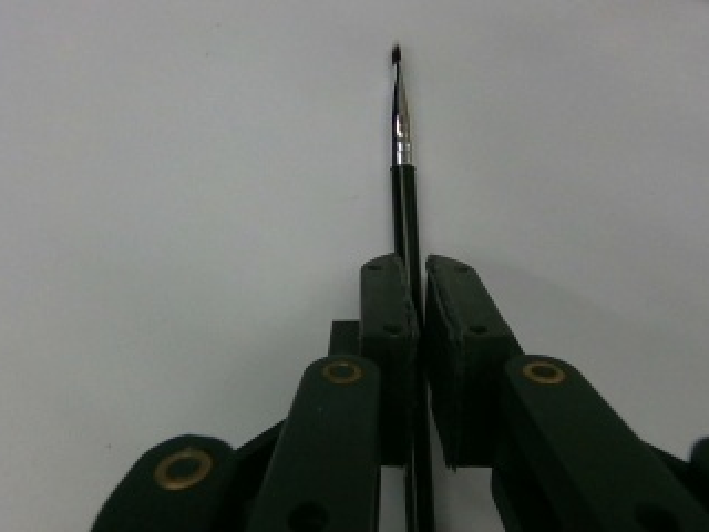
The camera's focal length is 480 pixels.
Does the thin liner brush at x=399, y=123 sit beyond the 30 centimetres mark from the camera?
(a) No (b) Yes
a

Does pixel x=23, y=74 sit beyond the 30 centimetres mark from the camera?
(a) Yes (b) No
b

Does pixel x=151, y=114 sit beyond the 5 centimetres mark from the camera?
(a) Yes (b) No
a

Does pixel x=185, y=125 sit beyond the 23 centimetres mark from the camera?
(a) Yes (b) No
b

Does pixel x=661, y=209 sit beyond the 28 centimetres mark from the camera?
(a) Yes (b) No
b

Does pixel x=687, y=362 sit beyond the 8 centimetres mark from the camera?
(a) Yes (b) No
a

